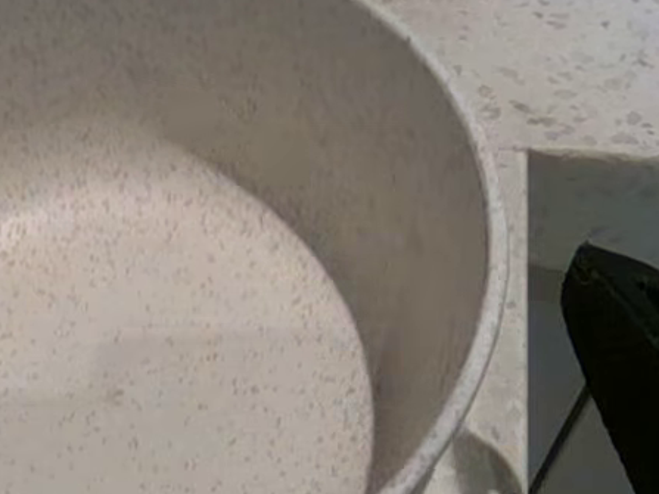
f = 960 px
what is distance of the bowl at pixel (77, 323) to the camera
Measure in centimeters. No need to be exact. Somewhere near 18 cm.
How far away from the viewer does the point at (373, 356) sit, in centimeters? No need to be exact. That's 17 cm.
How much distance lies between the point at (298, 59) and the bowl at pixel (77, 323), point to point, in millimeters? My estimate is 62 mm.
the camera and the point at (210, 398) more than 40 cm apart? no
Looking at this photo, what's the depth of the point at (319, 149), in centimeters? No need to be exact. Approximately 17 cm.
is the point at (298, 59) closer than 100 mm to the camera no
